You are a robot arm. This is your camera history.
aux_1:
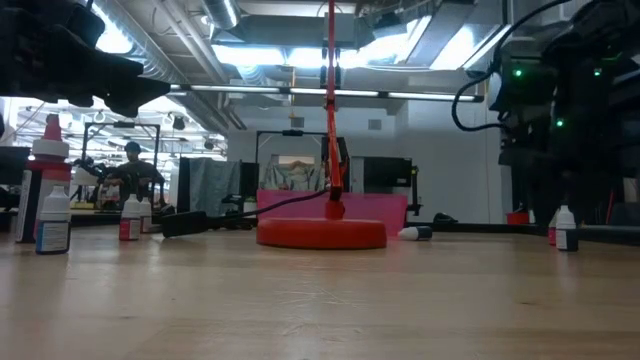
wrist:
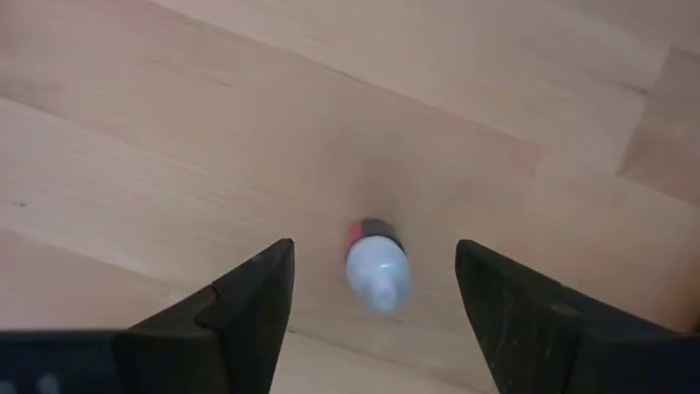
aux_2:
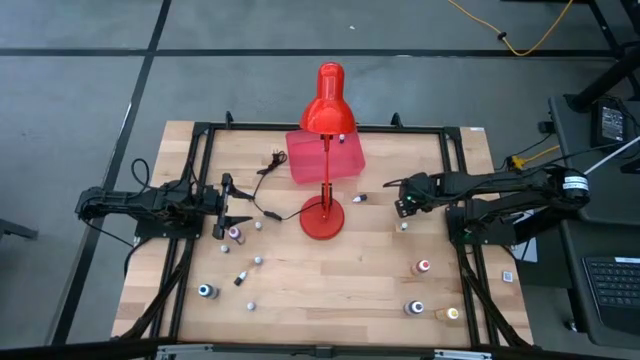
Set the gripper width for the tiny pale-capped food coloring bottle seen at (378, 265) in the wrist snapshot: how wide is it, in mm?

20 mm

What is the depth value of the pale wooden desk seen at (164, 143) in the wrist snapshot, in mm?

124 mm

